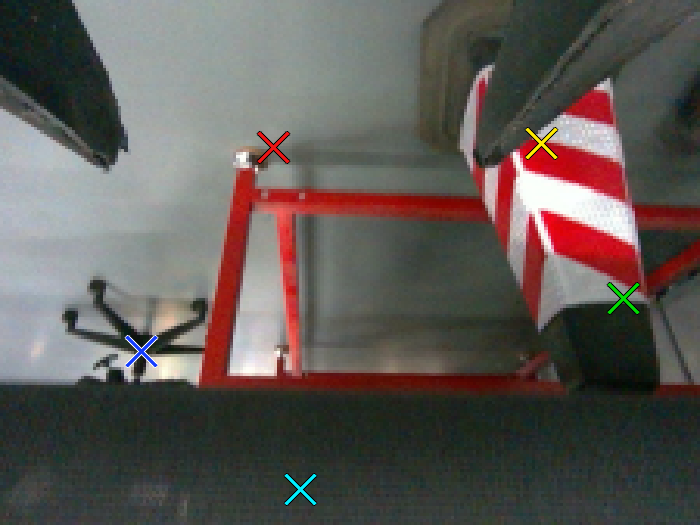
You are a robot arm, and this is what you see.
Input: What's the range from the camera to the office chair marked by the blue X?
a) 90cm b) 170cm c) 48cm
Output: b) 170cm
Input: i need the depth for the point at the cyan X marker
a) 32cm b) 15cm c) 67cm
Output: b) 15cm
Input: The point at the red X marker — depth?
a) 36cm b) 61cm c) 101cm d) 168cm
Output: c) 101cm
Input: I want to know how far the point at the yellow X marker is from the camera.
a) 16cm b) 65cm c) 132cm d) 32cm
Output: b) 65cm
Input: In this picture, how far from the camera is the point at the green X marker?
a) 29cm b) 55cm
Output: b) 55cm
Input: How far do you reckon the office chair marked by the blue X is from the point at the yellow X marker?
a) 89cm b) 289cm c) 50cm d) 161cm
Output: d) 161cm
